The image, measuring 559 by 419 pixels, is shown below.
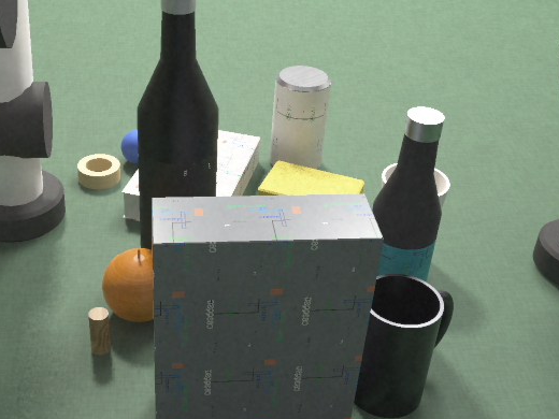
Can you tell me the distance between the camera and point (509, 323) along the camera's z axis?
2.703 ft

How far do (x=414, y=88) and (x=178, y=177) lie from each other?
1.971 ft

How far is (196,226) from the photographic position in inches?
22.19

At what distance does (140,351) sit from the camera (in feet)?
2.46

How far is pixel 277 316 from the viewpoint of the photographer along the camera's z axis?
59.7 cm

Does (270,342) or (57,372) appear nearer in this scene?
(270,342)

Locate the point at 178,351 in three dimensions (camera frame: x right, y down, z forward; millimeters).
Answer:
(-75, 106, 604)

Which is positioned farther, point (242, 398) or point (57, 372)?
point (57, 372)

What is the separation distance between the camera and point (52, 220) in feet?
2.89

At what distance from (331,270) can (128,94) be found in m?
0.68

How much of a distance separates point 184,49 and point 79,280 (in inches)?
10.76

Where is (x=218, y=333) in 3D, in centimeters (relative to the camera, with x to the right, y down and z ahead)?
(-4.5, 9.1, 59.9)

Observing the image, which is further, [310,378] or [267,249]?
[310,378]

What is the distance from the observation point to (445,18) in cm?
149.6

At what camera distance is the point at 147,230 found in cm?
79.7

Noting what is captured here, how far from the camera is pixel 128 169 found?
1006 mm

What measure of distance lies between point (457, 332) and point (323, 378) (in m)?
0.22
